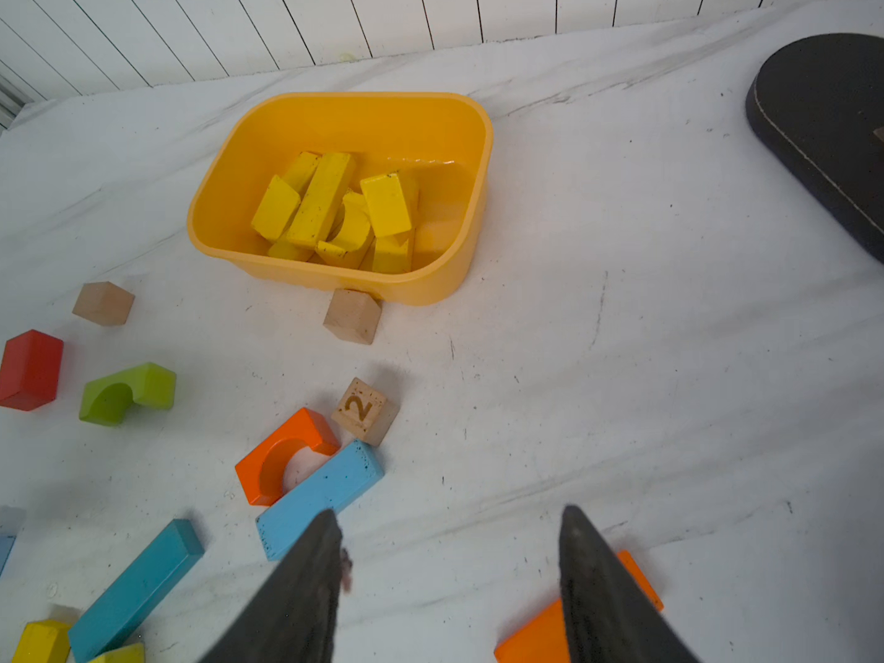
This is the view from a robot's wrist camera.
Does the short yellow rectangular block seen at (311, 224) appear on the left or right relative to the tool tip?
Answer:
left
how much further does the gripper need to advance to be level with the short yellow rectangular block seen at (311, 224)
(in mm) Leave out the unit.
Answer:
281
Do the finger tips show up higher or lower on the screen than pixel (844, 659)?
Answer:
higher
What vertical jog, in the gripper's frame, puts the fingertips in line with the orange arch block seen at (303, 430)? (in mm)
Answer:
down 118
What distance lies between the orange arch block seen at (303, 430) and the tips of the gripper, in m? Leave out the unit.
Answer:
0.217
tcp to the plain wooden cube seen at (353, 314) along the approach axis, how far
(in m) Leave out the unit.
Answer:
0.213
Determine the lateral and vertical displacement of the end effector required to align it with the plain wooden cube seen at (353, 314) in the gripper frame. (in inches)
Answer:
left 2.8, down 2.6
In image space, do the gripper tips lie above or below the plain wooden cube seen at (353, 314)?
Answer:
below
